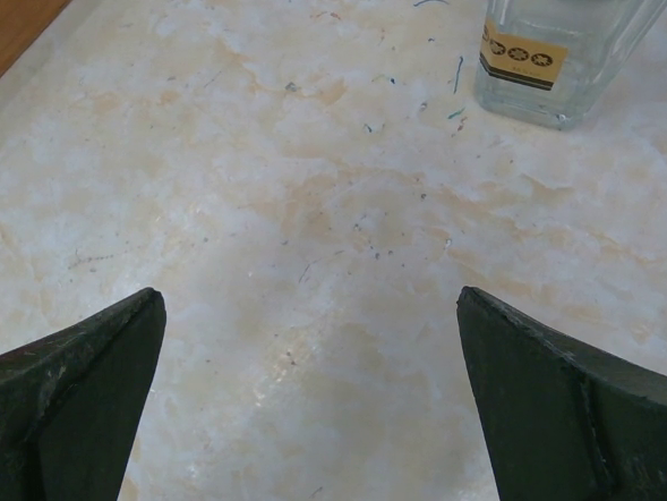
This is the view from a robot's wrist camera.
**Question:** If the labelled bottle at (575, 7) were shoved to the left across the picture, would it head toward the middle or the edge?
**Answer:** the middle

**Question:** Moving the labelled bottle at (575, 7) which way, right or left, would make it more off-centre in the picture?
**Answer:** right

